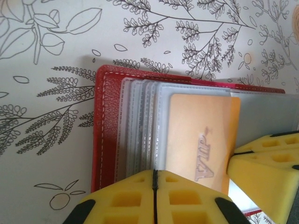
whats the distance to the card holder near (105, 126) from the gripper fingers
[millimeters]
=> 37
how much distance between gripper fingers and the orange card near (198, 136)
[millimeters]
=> 35
